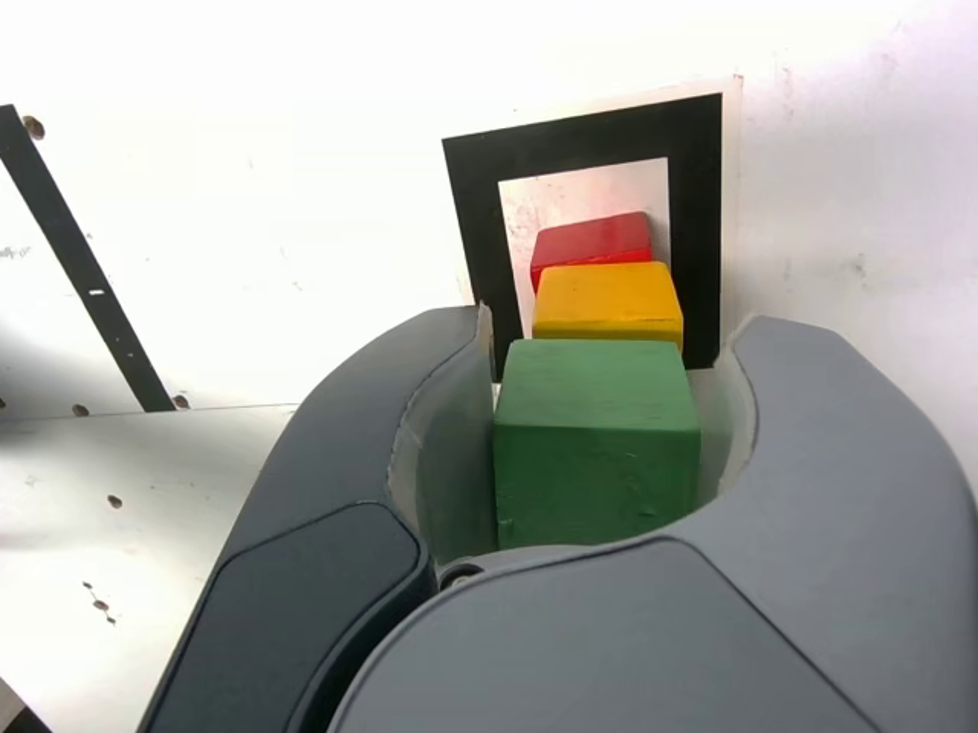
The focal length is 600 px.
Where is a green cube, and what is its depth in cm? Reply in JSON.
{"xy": [578, 477], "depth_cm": 11.7}
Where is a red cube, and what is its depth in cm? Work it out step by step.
Location: (619, 237)
Endpoints: (531, 263), (650, 230)
Size in pixels = sqrt((650 - 531)^2 + (263 - 230)^2) = 123 px
Physical size: about 4.3 cm
Depth = focal length * physical size / size in pixels = 600 * 4.3 / 123 = 21.0 cm
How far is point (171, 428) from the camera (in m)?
0.316
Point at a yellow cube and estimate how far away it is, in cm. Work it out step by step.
Location: (586, 301)
Endpoints: (538, 294), (679, 308)
Size in pixels = sqrt((679 - 538)^2 + (308 - 294)^2) = 142 px
Physical size: about 4.0 cm
Depth = focal length * physical size / size in pixels = 600 * 4.0 / 142 = 16.9 cm
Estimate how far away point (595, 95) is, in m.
0.203
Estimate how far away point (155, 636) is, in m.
0.426
